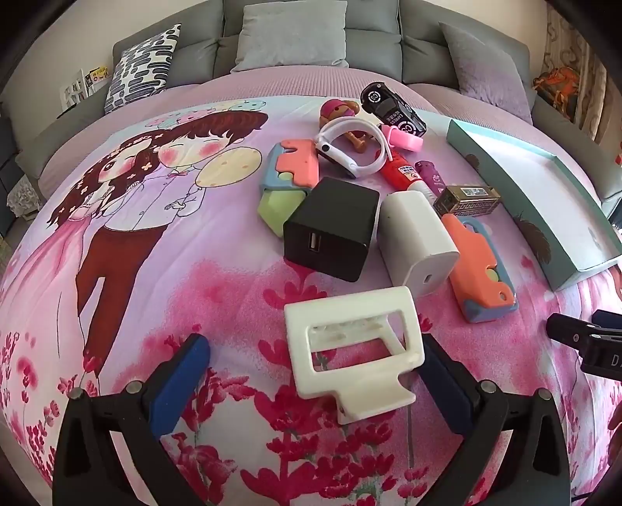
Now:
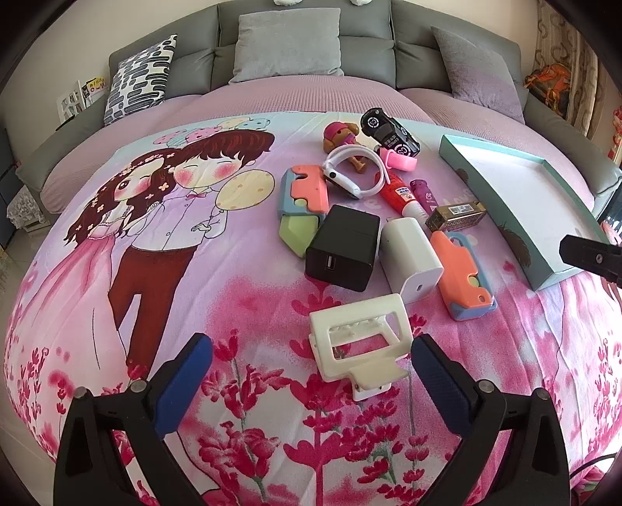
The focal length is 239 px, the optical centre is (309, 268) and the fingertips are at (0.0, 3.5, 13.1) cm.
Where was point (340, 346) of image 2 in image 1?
[322, 351]
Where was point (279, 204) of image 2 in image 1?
[262, 178]
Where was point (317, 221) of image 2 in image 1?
[304, 196]
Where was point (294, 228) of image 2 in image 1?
[275, 203]
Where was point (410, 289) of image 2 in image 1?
[416, 280]
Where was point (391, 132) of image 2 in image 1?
[394, 107]
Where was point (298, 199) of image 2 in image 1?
[284, 173]
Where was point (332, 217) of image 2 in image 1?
[321, 188]
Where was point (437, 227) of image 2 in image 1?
[448, 210]
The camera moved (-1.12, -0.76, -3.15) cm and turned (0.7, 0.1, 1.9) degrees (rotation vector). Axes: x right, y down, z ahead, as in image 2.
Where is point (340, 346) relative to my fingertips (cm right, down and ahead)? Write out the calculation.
Match in image 1: (322, 351)
Lens distortion: small
Without the rotation = (322, 351) rotated by (-0.7, -0.1, -1.9) degrees = (324, 354)
Parallax in x = 324 - 340 = -16 px
Pixels from centre = 324 - 309 = 15 px
Depth = (focal length · move right - pixels from centre · move ahead) / parallax = (239 · (-1.12) - 15 · (-3.15)) / (-16) = (-267.68 - (-47.25)) / (-16) = -220.43 / (-16) = 13.8 cm
Right of the camera ≈ 1.9 cm
Down from the camera ≈ 4.7 cm
From the fingertips = (right, down, depth) - fingertips = (1.9, 4.7, 13.8) - (0.0, 3.5, 13.1) = (1.9, 1.2, 0.7) cm
Between the fingers? maybe
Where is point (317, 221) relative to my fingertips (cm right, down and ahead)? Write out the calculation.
Match in image 1: (304, 196)
Lens distortion: small
Without the rotation = (304, 196) rotated by (-0.7, -0.1, -1.9) degrees = (301, 199)
Parallax in y = 199 - 221 = -22 px
Pixels from centre = 199 - 268 = -69 px
Depth = (focal length · move down - pixels from centre · move ahead) / parallax = (239 · (-0.76) - (-69) · (-3.15)) / (-22) = (-181.64 - 217.35) / (-22) = -398.99 / (-22) = 18.1 cm
Right of the camera = (x - centre x) · depth / focal length = (317 - 309) · 18.1 / 239 = 0.6 cm
Down from the camera = (y - centre y) · depth / focal length = (221 - 268) · 18.1 / 239 = -3.6 cm
From the fingertips = (right, down, depth) - fingertips = (0.6, -3.6, 18.1) - (0.0, 3.5, 13.1) = (0.6, -7.1, 5.0) cm
Between the fingers? no
